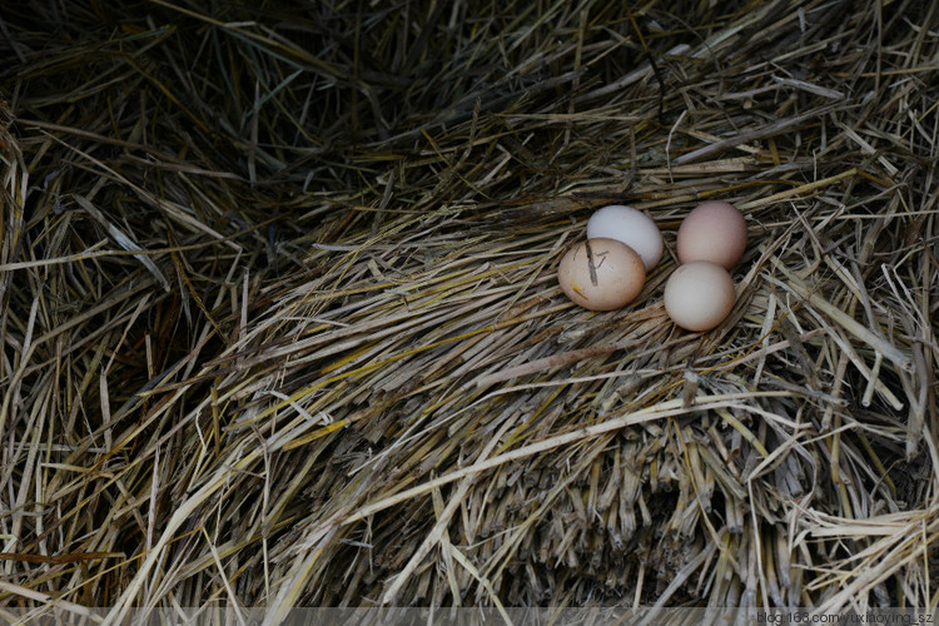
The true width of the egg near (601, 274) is 44 millimeters.
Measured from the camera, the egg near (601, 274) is 750 millimeters away.
